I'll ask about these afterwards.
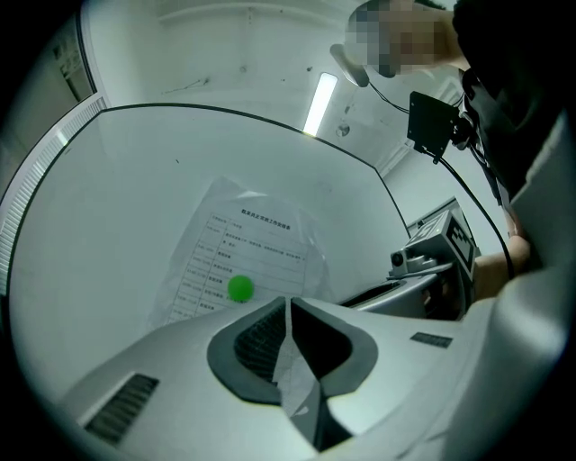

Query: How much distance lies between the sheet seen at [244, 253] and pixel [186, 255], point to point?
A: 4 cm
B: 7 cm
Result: B
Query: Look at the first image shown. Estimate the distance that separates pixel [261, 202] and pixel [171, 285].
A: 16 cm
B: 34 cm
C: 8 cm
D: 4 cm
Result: A
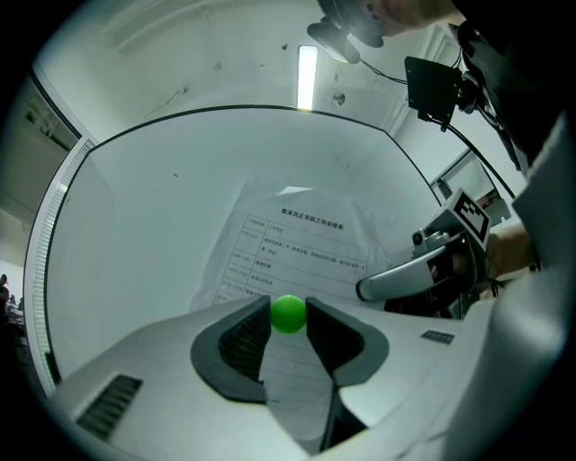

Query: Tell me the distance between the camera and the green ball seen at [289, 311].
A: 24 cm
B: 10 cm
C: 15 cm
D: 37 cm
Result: B
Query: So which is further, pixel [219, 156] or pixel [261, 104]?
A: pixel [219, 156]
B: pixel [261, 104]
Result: B
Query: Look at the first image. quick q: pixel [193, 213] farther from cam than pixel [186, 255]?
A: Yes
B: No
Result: A
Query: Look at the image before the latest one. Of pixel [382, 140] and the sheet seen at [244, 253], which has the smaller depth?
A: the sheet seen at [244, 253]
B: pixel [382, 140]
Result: A
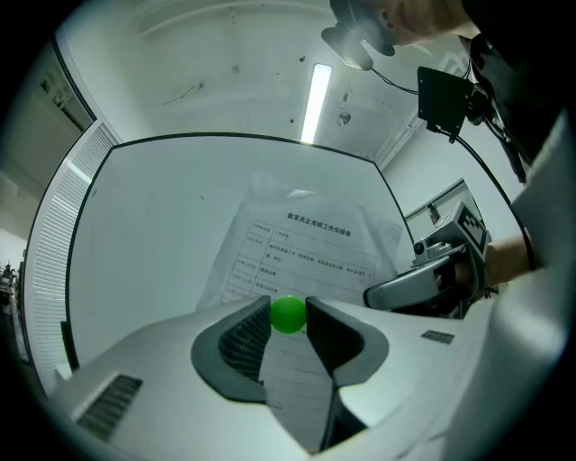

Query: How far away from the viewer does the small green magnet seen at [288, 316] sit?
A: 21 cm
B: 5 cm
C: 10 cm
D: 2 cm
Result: C
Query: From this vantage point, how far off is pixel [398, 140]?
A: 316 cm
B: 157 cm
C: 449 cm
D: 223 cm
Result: B
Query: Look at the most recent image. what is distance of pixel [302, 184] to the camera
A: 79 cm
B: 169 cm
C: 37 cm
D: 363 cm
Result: C
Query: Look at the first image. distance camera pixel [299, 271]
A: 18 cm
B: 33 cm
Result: A
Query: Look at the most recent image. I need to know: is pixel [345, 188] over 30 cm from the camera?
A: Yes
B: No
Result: A
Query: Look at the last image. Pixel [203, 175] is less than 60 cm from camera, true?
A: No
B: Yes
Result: B
